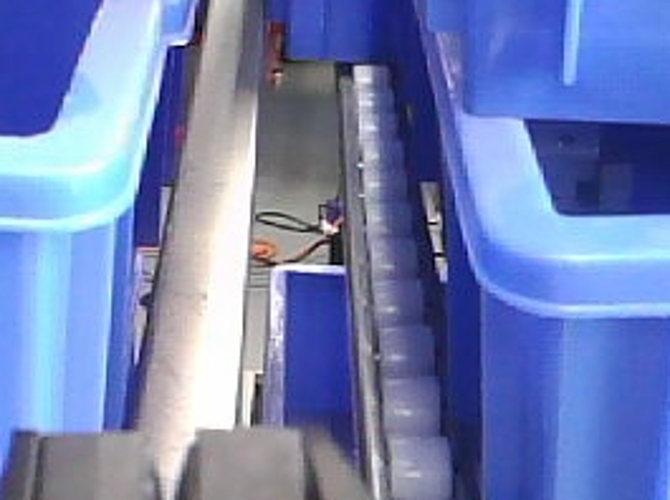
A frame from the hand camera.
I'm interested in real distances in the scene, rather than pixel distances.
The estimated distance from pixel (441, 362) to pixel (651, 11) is 25 cm.
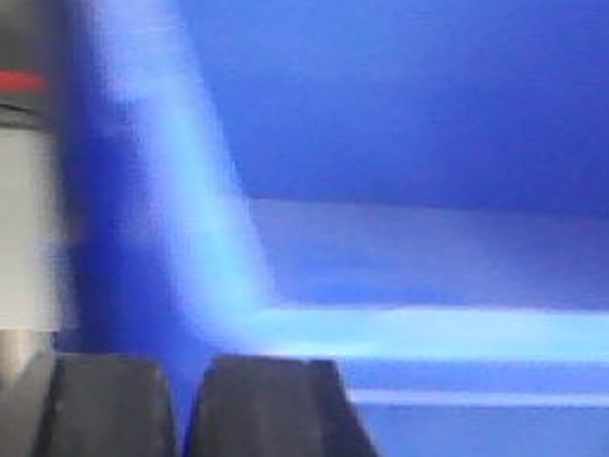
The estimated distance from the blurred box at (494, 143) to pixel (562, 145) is 4 cm.
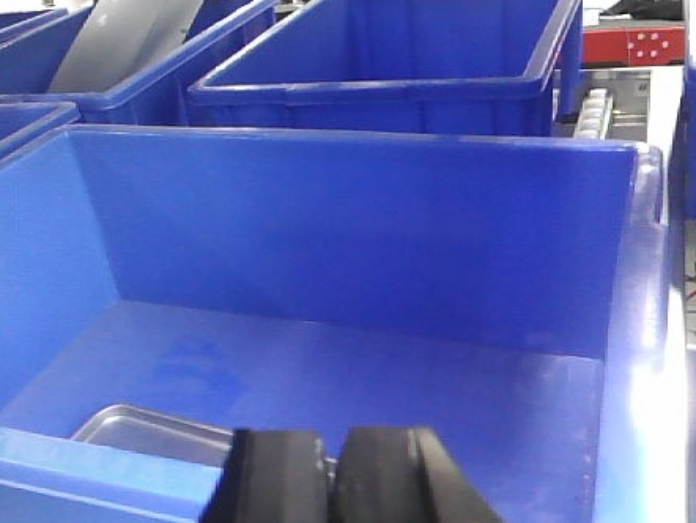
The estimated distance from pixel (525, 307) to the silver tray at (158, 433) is 28 cm.
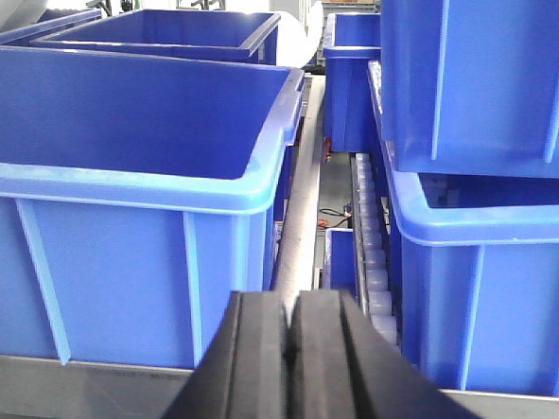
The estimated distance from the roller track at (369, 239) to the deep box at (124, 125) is 34 cm.
